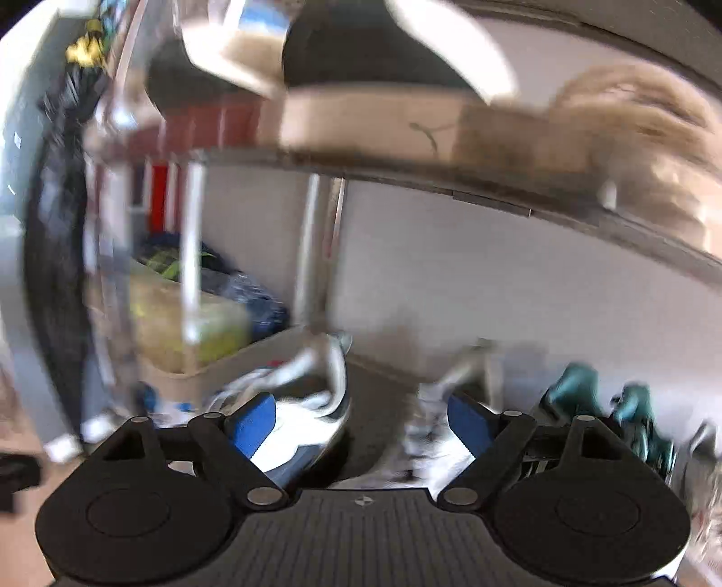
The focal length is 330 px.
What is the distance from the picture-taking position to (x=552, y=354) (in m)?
0.359

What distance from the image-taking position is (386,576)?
0.037m

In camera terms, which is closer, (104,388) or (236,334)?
(236,334)

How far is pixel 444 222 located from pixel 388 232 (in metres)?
0.073

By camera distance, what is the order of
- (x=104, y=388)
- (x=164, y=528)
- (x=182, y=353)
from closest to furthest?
(x=164, y=528)
(x=182, y=353)
(x=104, y=388)

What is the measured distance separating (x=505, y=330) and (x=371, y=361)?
17.4 centimetres

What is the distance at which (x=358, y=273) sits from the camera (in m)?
0.444

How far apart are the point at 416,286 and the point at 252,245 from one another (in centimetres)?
25.8

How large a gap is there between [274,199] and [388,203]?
173 mm

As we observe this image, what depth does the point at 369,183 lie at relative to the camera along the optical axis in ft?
1.333

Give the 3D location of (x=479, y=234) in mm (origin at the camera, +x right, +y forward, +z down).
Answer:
(131, 367, -89)

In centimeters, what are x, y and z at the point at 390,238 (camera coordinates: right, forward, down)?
(2.9, 41.4, -9.1)

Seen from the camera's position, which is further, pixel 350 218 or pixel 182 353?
pixel 350 218

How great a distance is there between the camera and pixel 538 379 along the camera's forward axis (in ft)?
1.220

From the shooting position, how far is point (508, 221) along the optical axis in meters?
0.349

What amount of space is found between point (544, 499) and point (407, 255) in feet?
1.238

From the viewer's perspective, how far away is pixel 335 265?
0.447 m

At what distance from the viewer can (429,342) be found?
0.423 meters

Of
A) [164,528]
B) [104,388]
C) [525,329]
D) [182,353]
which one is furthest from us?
[104,388]

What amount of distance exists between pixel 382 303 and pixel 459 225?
14.2cm

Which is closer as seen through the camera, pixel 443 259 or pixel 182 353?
pixel 182 353

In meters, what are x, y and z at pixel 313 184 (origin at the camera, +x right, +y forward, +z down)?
(-0.066, 0.384, -0.153)

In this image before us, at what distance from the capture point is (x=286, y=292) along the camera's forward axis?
451 mm
